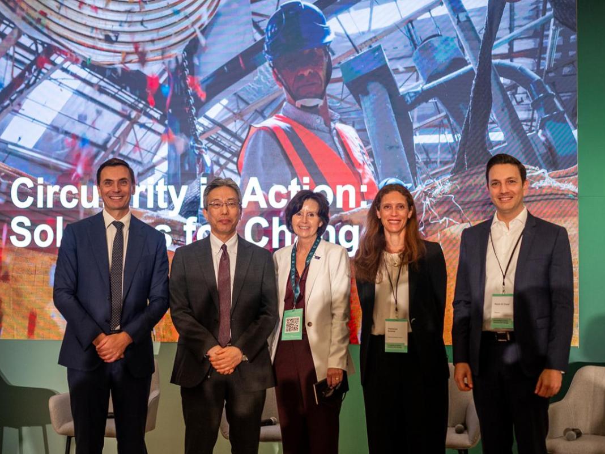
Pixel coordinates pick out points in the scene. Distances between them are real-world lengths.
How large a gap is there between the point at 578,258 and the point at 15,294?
3.97 metres

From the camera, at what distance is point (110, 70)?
4641mm

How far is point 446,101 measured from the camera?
4396 mm

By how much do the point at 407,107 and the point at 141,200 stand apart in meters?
2.00

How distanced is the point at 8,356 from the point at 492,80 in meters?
4.00

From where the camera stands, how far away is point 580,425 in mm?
3947

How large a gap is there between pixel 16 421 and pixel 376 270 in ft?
10.4

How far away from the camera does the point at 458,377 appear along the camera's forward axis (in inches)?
118

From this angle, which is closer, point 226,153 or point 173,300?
point 173,300

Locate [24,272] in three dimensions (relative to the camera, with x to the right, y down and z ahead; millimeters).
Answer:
(-2013, 328, 4610)

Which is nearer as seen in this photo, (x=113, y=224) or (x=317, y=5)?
(x=113, y=224)

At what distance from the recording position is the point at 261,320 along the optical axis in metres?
3.14

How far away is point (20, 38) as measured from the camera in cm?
470

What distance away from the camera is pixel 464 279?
3114 mm

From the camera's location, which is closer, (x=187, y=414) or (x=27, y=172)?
(x=187, y=414)

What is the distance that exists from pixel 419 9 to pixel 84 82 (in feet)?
8.07

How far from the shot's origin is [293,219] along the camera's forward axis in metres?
3.47

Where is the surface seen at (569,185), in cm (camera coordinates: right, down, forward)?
(179, -28, 430)

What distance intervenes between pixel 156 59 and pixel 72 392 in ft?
8.22

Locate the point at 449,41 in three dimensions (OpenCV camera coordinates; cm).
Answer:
(101, -128, 439)

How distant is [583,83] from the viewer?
4374 mm
